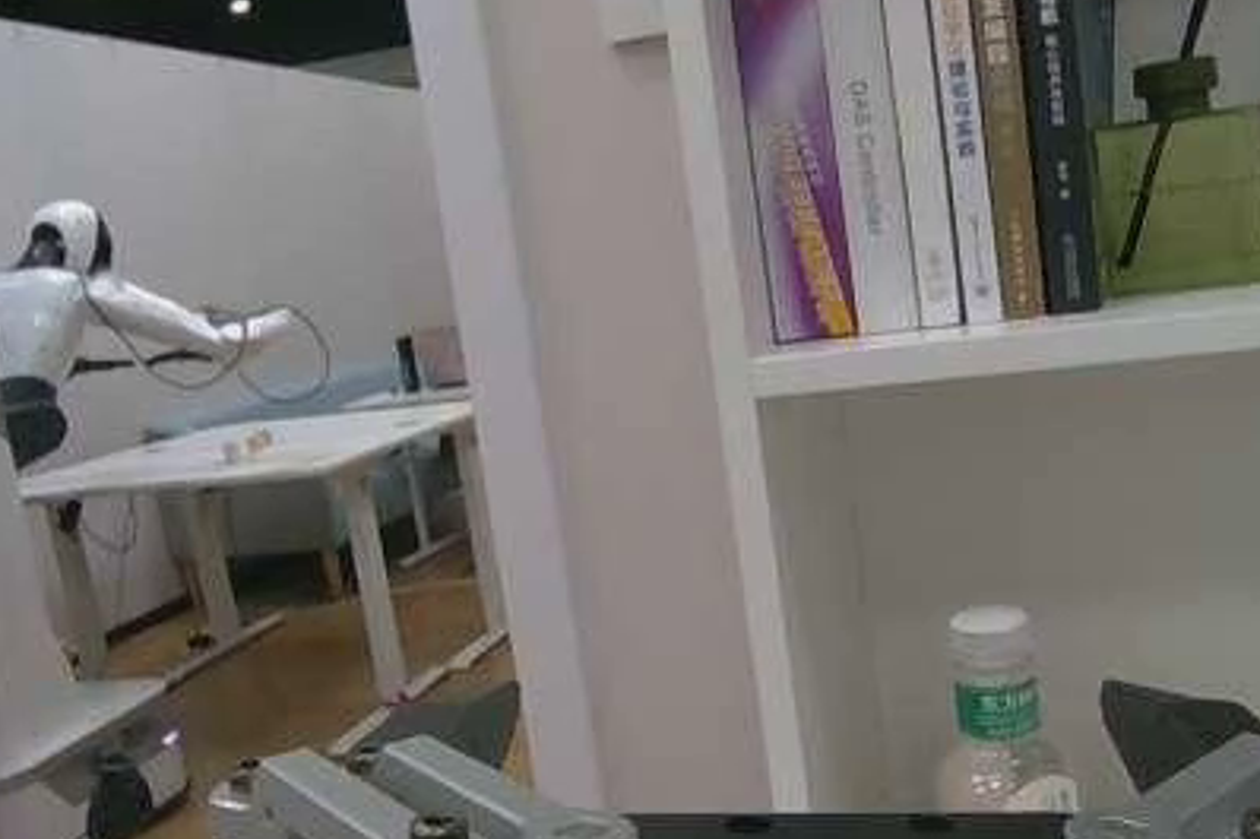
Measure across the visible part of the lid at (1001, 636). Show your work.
Physical span: about 3.8 cm
Edges: (951, 636), (1030, 636)
Span in the image = 1030 - 951 = 79 px
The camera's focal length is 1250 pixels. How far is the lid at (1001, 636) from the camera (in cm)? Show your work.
Distance = focal length * physical span / span in the image = 1250 * 3.8 / 79 = 60.1 cm
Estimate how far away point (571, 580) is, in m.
0.893
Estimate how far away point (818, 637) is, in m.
0.679
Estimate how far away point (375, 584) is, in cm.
330.4
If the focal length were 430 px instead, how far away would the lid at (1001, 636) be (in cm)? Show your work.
Distance = focal length * physical span / span in the image = 430 * 3.8 / 79 = 20.7 cm
